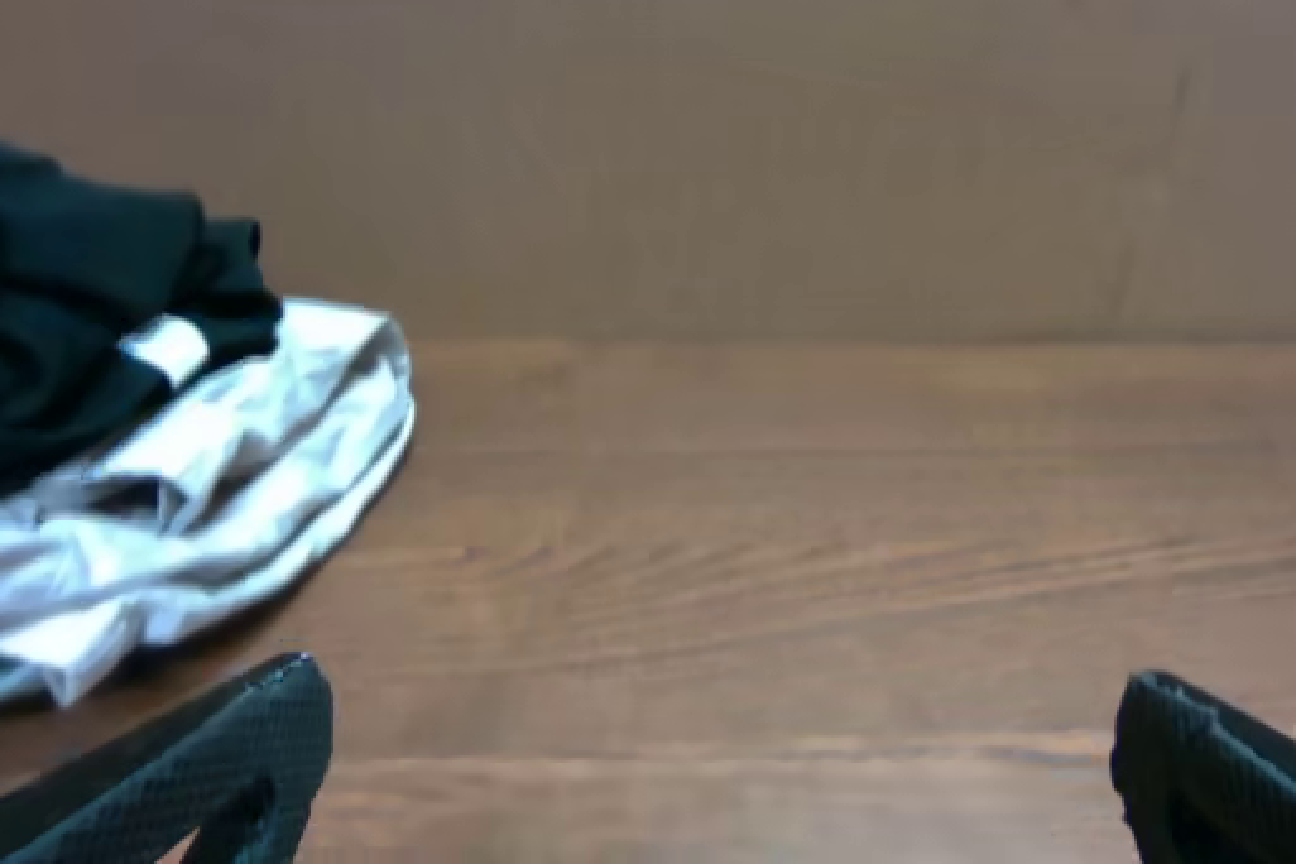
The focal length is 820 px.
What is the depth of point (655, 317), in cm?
61.7
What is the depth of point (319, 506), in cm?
39.1
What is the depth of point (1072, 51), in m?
0.543
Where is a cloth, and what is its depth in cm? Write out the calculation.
Location: (168, 531)
Edge pixels: (117, 448), (217, 620)
Size in pixels = √((217 - 117)² + (620 - 448)²) = 199 px
Physical size ≈ 7.5 cm
Depth = focal length × physical size / size in pixels = 820 × 7.5 / 199 = 30.9 cm
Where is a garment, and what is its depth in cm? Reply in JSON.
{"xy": [61, 258], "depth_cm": 30.3}
